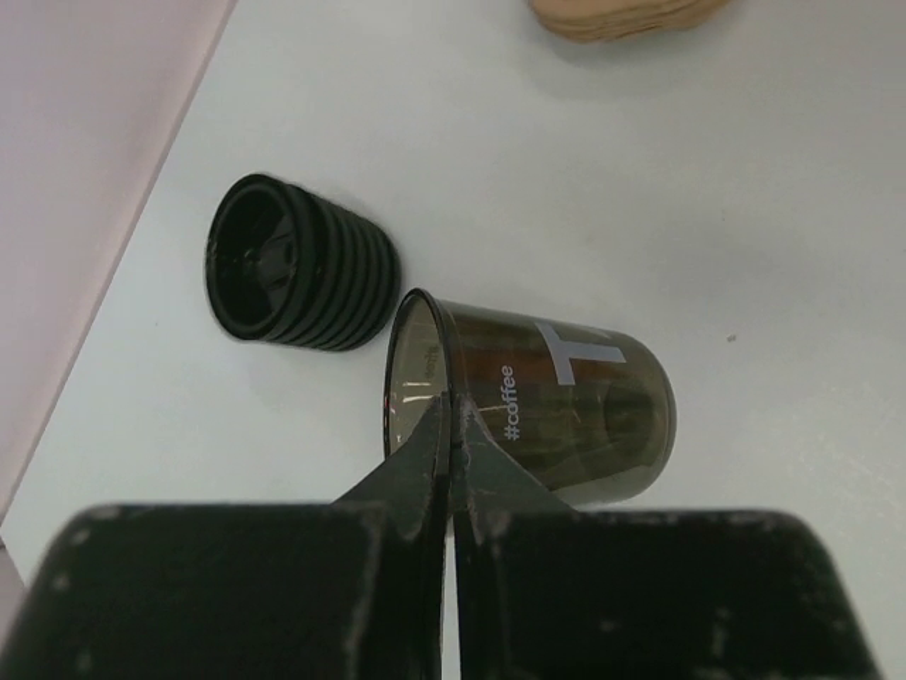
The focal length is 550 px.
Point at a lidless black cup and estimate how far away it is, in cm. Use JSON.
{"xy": [574, 400], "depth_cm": 16.6}
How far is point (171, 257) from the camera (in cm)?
46.9
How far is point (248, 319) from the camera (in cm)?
31.0
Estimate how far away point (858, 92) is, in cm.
24.4
